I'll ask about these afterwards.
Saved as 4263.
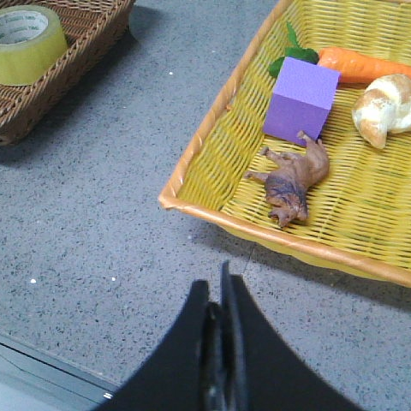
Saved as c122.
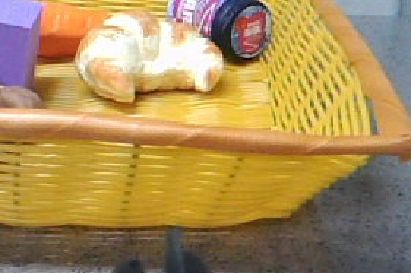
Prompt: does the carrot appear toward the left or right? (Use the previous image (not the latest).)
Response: right

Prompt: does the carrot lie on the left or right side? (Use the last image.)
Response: left

